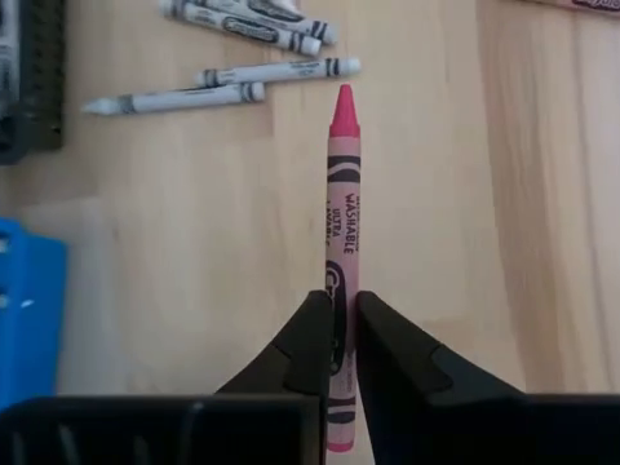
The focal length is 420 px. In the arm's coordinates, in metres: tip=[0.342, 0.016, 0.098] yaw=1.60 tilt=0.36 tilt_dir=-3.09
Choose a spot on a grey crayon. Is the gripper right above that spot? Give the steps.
Grey crayon: at (215, 20)
Going straight down, the gripper lands at: (330, 272)
Offset right in the image ≈ -0.056 m
Offset up in the image ≈ 0.124 m
Image right, in the arm's axes = (cos(yaw), sin(yaw)) = (cos(1.60), sin(1.60)) = (-0.029, 1.000)
Image up, in the arm's axes = (-sin(yaw), cos(yaw)) = (-1.000, -0.029)
Move = offset right × image right + offset up × image up = -0.056 × (-0.029, 1.000) + 0.124 × (-1.000, -0.029) = (-0.122, -0.060) m
Target = tip + move = (0.342, 0.016) + (-0.122, -0.060) = (0.220, -0.044) m
Distance to move = √((-0.122)² + (-0.060)²) = 0.136 m
Lined up (within 0.02 m)? 0.136 ≥ 0.02, so no
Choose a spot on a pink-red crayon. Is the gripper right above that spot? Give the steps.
Pink-red crayon: at (344, 129)
Going straight down, the gripper lands at: (330, 272)
Offset right in the image ≈ -0.002 m
Offset up in the image ≈ 0.044 m
Image right, in the arm's axes = (cos(yaw), sin(yaw)) = (cos(1.60), sin(1.60)) = (-0.029, 1.000)
Image up, in the arm's axes = (-sin(yaw), cos(yaw)) = (-1.000, -0.029)
Move = offset right × image right + offset up × image up = -0.002 × (-0.029, 1.000) + 0.044 × (-1.000, -0.029) = (-0.044, -0.003) m
Target = tip + move = (0.342, 0.016) + (-0.044, -0.003) = (0.298, 0.013) m
Distance to move = √((-0.044)² + (-0.003)²) = 0.044 m
Lined up (within 0.02 m)? 0.044 ≥ 0.02, so no
